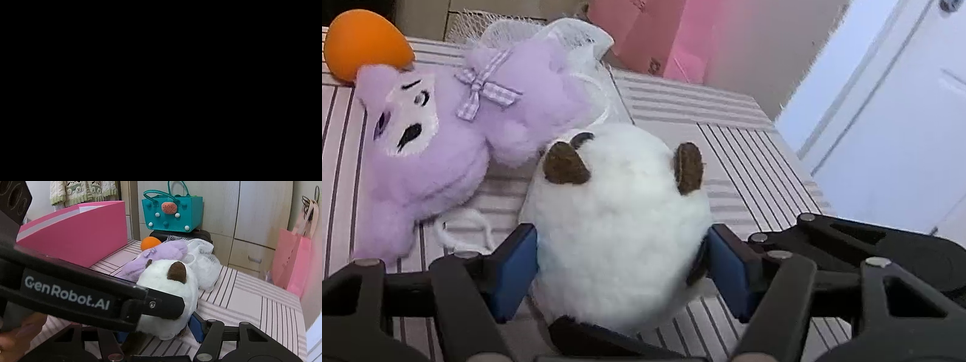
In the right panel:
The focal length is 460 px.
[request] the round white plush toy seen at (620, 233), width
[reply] about 6.4 cm
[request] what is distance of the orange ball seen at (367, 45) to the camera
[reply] about 21.0 cm
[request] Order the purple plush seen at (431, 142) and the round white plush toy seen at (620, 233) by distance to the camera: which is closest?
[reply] the round white plush toy
